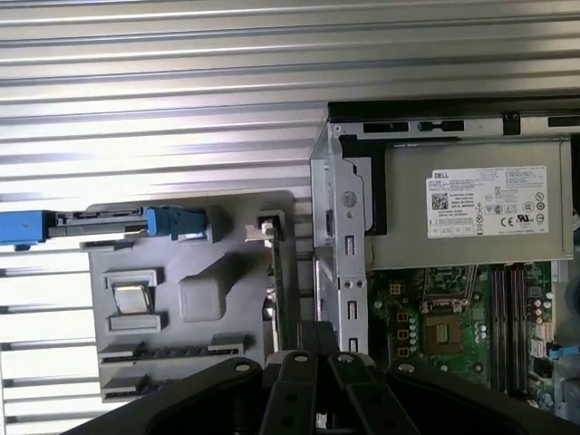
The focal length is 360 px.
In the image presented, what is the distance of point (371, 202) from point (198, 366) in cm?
26.1

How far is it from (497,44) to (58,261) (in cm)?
51.8

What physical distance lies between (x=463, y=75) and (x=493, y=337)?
275mm

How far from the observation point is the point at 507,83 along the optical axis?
1.226ft

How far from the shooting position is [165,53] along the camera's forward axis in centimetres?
37.2

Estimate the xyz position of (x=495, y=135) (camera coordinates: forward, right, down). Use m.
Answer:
(0.214, 0.123, -0.052)

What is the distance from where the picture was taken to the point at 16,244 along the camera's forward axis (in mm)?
221

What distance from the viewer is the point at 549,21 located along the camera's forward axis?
0.372 m

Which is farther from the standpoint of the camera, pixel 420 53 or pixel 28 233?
pixel 420 53

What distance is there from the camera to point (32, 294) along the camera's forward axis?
14.88 inches

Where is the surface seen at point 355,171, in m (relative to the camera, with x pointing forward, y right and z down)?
(0.208, 0.038, -0.029)

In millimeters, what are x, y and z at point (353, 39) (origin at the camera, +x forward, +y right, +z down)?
(373, 66, -191)

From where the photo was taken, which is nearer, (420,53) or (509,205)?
(509,205)

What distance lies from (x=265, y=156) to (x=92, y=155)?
183 millimetres

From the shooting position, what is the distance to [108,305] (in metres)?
0.369

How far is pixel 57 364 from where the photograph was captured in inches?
14.96

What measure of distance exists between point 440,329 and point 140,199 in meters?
0.342

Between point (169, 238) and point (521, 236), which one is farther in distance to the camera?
point (169, 238)

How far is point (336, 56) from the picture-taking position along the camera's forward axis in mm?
373

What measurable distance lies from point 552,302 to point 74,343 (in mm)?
515

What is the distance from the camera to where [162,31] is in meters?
0.371
